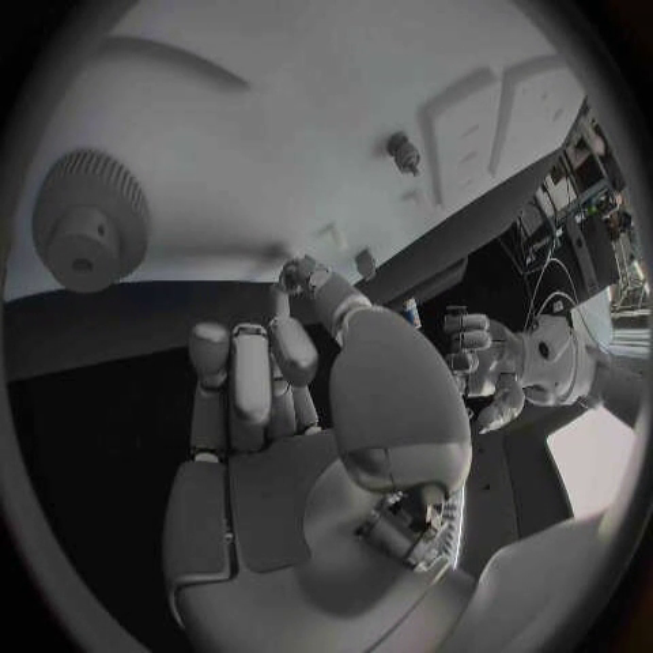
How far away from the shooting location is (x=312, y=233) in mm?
132

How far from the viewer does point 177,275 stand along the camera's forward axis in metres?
0.100

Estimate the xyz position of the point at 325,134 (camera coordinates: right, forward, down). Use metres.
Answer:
(0.002, 0.066, -0.070)

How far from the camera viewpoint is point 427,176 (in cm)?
10.9

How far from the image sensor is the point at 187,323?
17.3cm

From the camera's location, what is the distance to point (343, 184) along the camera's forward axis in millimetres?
98

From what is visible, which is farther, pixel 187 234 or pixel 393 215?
pixel 393 215

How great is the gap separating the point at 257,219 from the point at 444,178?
141 millimetres

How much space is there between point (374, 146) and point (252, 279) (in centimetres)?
12.5

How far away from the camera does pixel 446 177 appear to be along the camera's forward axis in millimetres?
106

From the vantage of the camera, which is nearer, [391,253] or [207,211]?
[207,211]

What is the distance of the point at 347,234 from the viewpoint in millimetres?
152

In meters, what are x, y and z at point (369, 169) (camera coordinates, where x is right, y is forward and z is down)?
(0.029, 0.093, -0.076)

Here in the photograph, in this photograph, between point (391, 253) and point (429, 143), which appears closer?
point (429, 143)

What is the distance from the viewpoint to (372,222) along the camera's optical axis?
14.8cm

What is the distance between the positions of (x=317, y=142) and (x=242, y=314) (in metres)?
0.195

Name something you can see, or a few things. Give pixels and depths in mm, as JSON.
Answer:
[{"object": "small peg", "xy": [402, 151], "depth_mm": 75}]

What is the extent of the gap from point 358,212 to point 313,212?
39 millimetres
